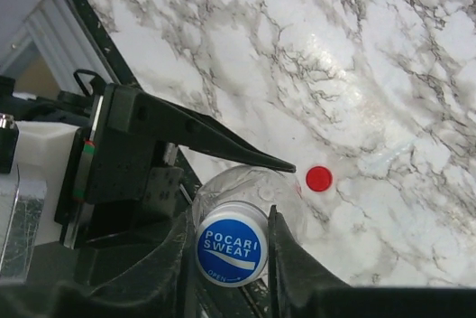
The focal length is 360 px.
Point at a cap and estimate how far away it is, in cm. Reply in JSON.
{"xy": [232, 250], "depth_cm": 13.1}
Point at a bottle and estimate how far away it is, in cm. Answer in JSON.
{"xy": [232, 205], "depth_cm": 13.9}
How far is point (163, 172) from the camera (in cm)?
23.5
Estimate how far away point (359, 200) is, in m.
0.427
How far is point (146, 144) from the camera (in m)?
0.204
